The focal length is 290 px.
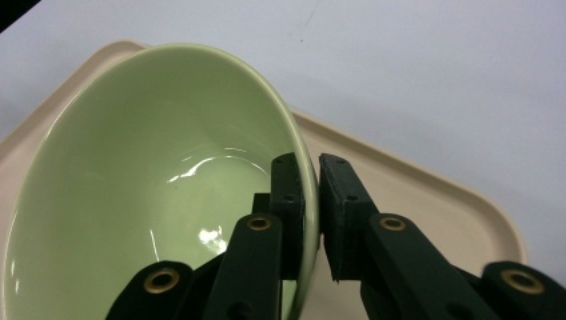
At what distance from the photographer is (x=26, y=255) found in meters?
0.096

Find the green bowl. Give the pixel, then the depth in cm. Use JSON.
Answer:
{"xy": [134, 200], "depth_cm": 12.6}

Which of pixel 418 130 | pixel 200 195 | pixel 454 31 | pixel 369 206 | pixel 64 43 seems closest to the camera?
pixel 369 206

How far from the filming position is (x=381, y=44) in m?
0.231

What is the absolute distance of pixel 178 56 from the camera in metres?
0.095

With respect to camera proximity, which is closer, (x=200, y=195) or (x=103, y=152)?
(x=103, y=152)

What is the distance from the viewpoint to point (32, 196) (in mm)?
102

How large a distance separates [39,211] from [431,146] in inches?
7.95

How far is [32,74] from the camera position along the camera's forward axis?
31.3 cm

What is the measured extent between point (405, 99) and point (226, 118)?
145mm

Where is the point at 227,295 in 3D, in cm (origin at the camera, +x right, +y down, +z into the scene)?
(-0.9, 2.3, 4.9)

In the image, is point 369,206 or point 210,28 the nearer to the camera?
point 369,206

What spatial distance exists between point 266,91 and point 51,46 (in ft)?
1.234

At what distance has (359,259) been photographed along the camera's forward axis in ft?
0.231

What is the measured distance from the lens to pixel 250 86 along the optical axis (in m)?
0.089

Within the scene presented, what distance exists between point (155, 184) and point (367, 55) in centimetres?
18.5

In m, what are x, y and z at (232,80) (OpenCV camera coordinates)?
(-0.016, -0.025, 0.092)

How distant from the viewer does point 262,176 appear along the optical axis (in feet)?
0.438
